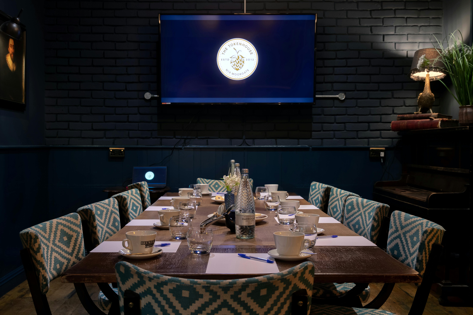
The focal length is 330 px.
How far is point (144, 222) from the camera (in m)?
1.70
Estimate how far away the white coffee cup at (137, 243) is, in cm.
111.4
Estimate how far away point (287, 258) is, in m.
1.09
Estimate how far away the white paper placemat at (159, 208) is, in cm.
212.3
